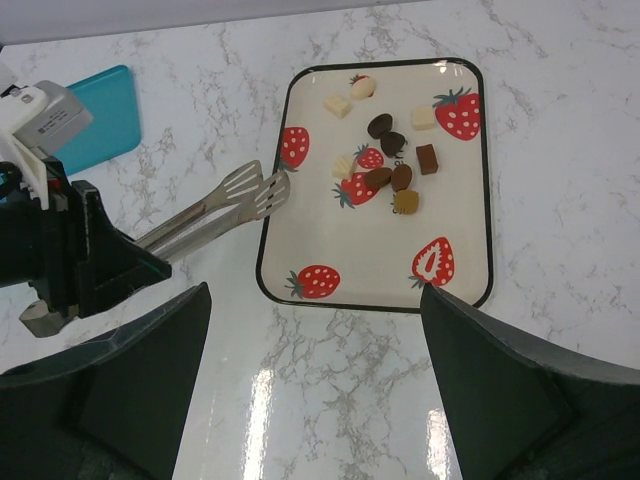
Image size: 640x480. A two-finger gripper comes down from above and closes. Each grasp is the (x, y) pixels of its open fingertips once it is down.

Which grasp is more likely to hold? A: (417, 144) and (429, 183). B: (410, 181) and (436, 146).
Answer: A

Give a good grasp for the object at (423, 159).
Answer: [[422, 143], [431, 183]]

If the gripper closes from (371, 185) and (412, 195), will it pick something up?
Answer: No

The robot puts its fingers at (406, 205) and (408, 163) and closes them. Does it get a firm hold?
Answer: No

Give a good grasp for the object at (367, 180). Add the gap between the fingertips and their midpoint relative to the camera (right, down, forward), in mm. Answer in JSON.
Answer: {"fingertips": [[358, 197], [426, 192]], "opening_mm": 82, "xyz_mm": [91, -56, 481]}

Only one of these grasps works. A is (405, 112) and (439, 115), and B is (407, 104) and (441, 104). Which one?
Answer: A

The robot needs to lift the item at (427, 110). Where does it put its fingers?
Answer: [[403, 120], [442, 121]]

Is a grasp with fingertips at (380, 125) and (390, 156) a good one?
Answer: No

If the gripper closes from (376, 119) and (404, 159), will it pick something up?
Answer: Yes

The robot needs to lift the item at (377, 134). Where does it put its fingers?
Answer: [[368, 148], [402, 132]]

